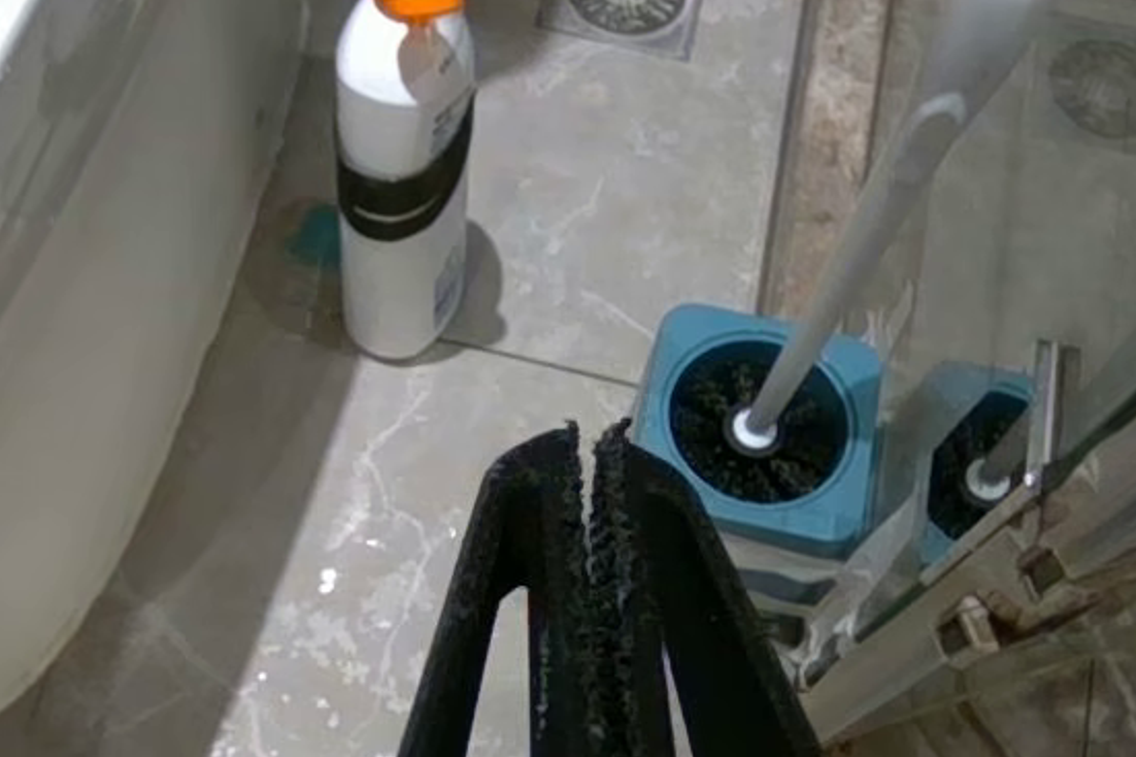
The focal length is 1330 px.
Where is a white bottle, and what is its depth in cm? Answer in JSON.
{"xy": [409, 54], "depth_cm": 51.6}
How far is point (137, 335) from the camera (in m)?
0.618
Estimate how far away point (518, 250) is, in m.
0.757
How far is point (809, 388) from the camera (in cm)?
56.1
